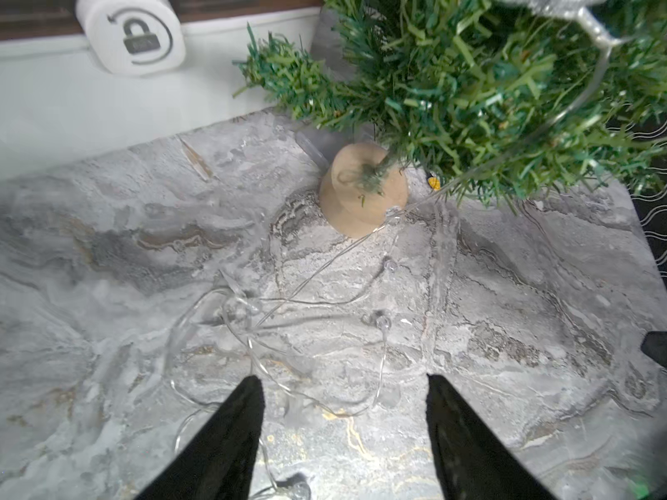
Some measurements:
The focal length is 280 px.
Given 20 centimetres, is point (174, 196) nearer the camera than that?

No.

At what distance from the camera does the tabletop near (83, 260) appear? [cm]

25.2 centimetres, roughly.

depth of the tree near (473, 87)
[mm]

113 millimetres.

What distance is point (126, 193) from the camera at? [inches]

Roughly 10.8 inches.

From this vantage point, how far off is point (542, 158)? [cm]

Its depth is about 12.6 centimetres.

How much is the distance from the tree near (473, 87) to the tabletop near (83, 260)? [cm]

They're about 31.5 centimetres apart.

